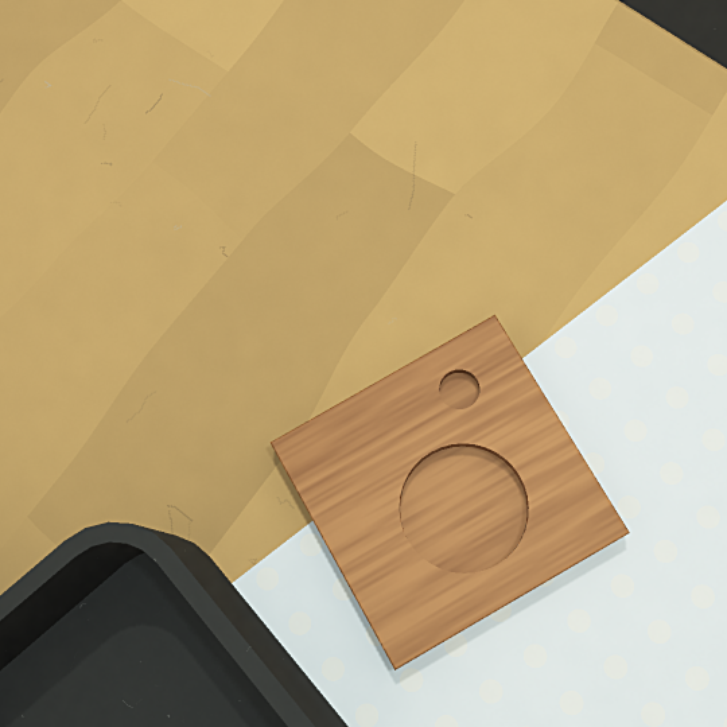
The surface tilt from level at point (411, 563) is 0°.
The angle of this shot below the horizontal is 77°.
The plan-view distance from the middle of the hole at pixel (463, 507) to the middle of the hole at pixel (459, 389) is 4 cm.
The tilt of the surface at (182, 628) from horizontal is 0°.
